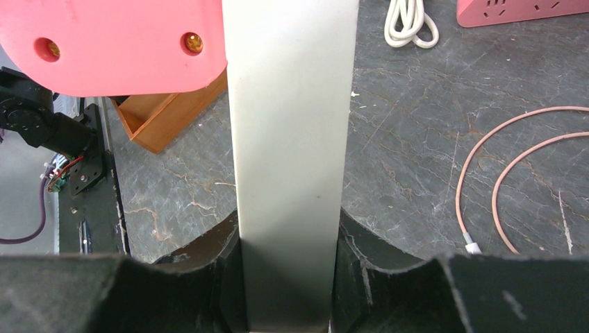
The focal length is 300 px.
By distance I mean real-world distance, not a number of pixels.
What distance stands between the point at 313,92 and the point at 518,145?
265 mm

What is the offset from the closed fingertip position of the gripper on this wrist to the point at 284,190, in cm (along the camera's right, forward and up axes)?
(-0.1, -6.2, 1.0)

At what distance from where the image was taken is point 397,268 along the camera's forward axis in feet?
0.209

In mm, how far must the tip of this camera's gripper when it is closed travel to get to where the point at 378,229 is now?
157

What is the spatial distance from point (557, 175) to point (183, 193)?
1.288 ft

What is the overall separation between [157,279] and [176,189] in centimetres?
38.8

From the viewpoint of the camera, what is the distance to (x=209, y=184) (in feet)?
1.264

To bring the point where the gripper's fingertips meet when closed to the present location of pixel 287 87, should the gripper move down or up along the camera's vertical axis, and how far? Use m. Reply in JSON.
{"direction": "up", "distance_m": 0.037}

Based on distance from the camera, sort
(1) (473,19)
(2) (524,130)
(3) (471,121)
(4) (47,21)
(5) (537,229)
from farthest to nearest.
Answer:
(1) (473,19)
(3) (471,121)
(2) (524,130)
(5) (537,229)
(4) (47,21)

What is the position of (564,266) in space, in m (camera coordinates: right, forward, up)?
(0.031, 0.034, -0.011)

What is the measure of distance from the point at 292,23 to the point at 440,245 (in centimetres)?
24.2

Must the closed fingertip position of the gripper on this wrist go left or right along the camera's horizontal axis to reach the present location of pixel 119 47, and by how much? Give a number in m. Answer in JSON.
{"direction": "left", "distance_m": 0.041}

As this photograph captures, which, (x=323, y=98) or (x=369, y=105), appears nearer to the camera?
(x=323, y=98)

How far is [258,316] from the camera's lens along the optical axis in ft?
0.350

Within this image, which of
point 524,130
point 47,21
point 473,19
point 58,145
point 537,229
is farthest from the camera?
point 58,145

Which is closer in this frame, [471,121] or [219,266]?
[219,266]

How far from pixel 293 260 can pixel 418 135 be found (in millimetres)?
247

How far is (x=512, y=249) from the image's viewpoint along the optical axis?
230 millimetres

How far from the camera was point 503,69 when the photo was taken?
29.3cm

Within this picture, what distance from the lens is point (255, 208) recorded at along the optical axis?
8.9 cm

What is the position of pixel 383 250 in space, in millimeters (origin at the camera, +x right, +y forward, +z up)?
(24, 81, -22)

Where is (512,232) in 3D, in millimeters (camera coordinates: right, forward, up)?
(174, 236, -51)

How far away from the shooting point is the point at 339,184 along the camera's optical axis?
87 millimetres

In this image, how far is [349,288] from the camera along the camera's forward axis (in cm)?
7.8

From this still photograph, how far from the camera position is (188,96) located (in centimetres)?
42.3

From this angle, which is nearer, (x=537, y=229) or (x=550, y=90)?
(x=537, y=229)
